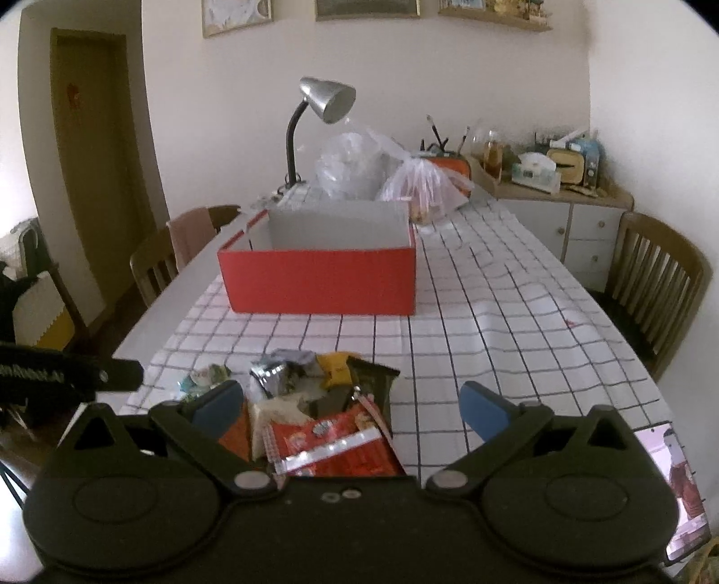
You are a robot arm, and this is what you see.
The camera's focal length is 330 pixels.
1. Depth of the spot at pixel column 420, row 121 from the viewer?
Close to 42.6 inches.
2. So how far away from us is the cluttered sideboard at column 552, row 189 in this picture?
Approximately 36.2 inches.
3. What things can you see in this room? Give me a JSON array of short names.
["table", "checked tablecloth", "open box", "pile of packets", "desk lamp", "plastic bags", "wooden chairs", "sideboard", "tissue pack", "door", "framed pictures", "wall shelf", "phone", "gripper"]
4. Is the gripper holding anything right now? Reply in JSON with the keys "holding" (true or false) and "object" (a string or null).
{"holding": false, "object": null}
5. Distance, the cluttered sideboard at column 552, row 189 to the red packet at column 332, row 444?
roughly 42.2 inches
6. Tell me whether the red packet at column 332, row 444 is closer to the camera than the spot at pixel column 244, row 72.
Yep.
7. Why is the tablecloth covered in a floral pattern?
It isn't floral; the tablecloth is white with a grid of dark lines.
